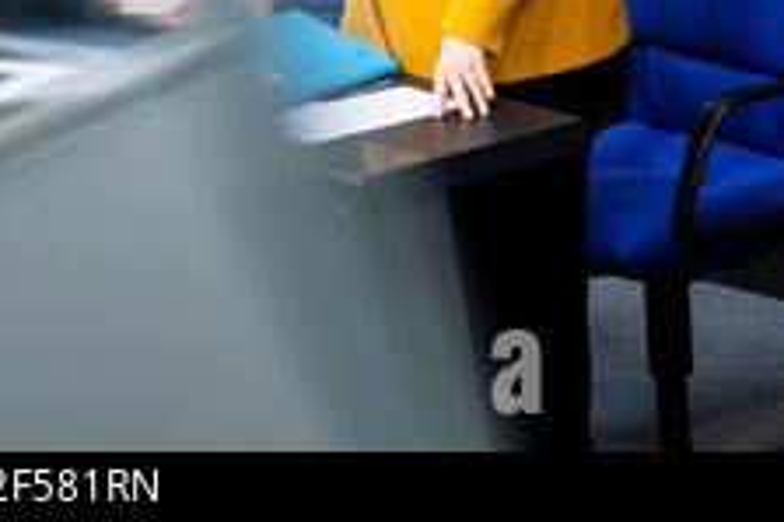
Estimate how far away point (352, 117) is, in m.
16.594
